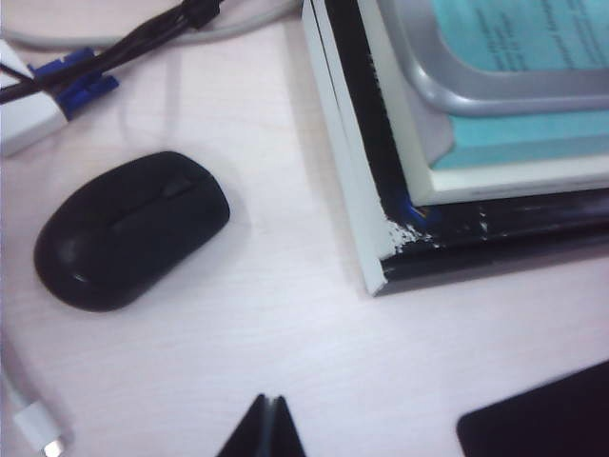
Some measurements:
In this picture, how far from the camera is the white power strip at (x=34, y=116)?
About 23.6 centimetres.

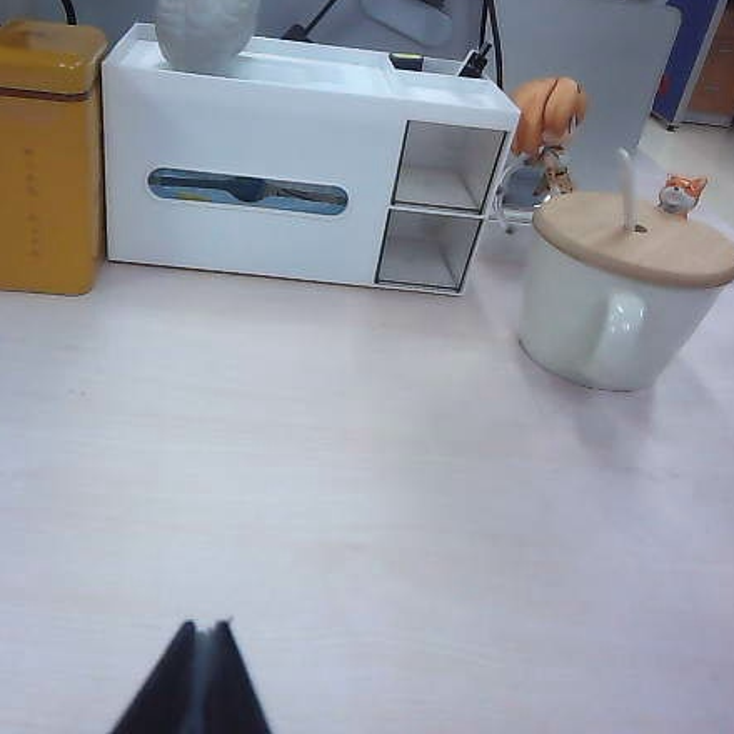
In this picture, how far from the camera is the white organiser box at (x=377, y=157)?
About 44.2 centimetres.

